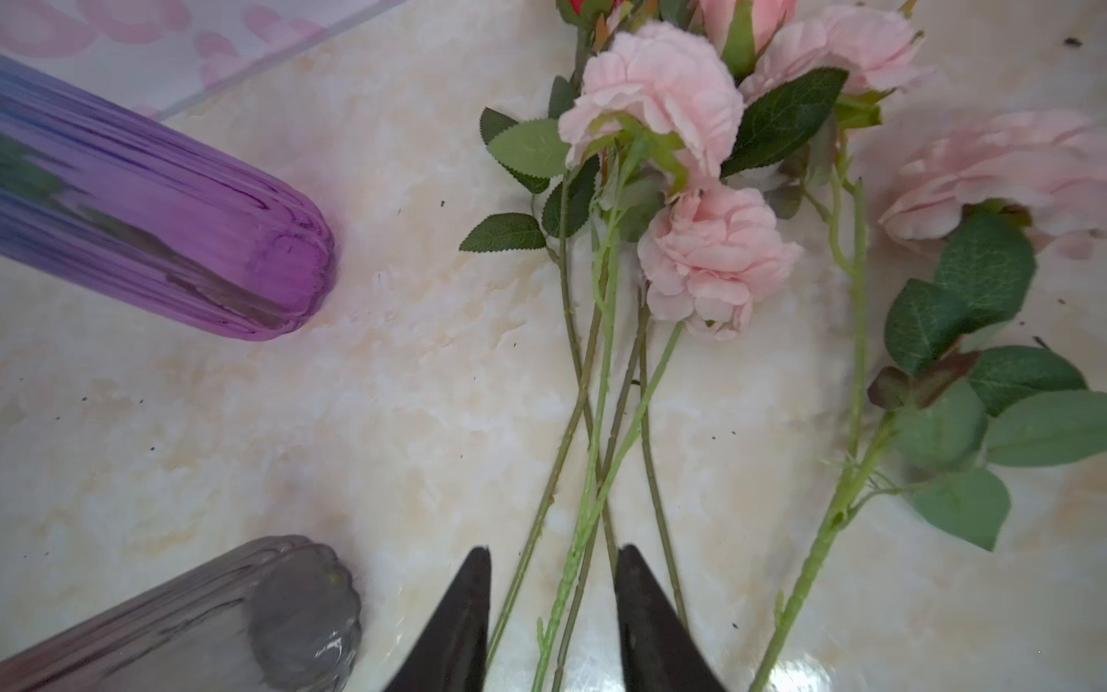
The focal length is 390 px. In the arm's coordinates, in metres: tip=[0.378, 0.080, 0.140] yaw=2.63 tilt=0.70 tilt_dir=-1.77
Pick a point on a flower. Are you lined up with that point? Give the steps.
Flower: at (716, 258)
Spot straight below the gripper: (598, 497)
Offset right in the image ≈ 0.059 m
Offset up in the image ≈ 0.100 m
Image right, in the arm's axes = (cos(yaw), sin(yaw)) = (cos(2.63), sin(2.63)) = (-0.872, 0.490)
Image up, in the arm's axes = (-sin(yaw), cos(yaw)) = (-0.490, -0.872)
Move = offset right * image right + offset up * image up = 0.059 * (-0.872, 0.490) + 0.100 * (-0.490, -0.872) = (-0.100, -0.058) m
Goal = tip + move = (0.378, 0.080) + (-0.100, -0.058) = (0.278, 0.022) m
Length of the move = sqrt((-0.100)^2 + (-0.058)^2) = 0.116 m
Lined up (within 0.02 m)? 0.116 >= 0.02, so no
